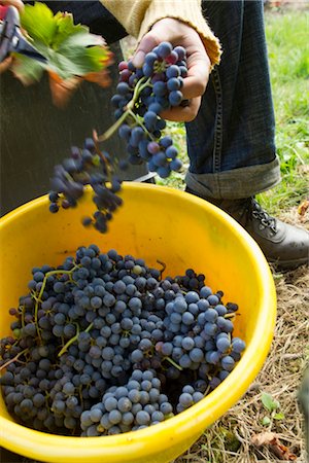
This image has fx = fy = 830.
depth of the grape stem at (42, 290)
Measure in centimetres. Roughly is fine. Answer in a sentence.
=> The grape stem at (42, 290) lies at roughly 100 cm from the camera.
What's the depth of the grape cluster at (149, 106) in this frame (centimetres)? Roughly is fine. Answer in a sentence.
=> Along the camera's viewing axis, the grape cluster at (149, 106) is 86 cm out.
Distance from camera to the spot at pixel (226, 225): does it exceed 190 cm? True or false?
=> false
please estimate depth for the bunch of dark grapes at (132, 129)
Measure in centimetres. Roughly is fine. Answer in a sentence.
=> Judging by eye, the bunch of dark grapes at (132, 129) is 86 cm from the camera.
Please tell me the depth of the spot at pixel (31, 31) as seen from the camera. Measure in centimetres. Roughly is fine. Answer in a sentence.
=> Judging by eye, the spot at pixel (31, 31) is 89 cm from the camera.
